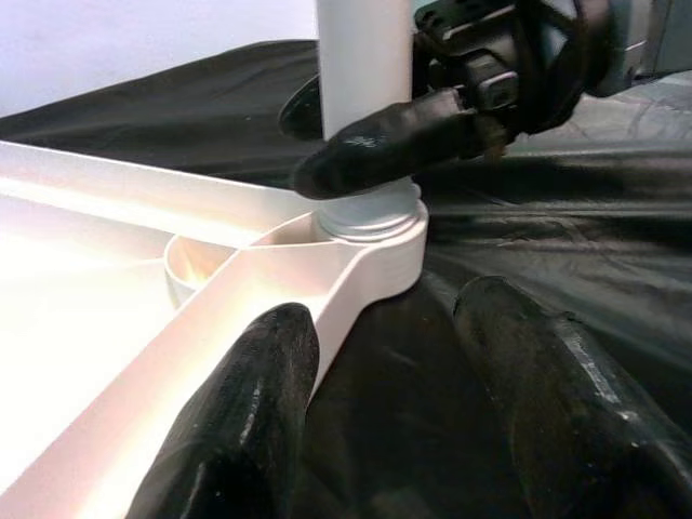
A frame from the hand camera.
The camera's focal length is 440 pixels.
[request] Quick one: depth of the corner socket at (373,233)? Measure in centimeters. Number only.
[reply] 18.5
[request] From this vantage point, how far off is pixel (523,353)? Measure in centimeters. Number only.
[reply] 7.4
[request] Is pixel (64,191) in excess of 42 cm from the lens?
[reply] No.
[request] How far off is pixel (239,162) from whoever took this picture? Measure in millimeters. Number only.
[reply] 304
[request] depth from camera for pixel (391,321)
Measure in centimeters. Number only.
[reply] 20.1
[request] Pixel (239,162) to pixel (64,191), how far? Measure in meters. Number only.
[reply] 0.107
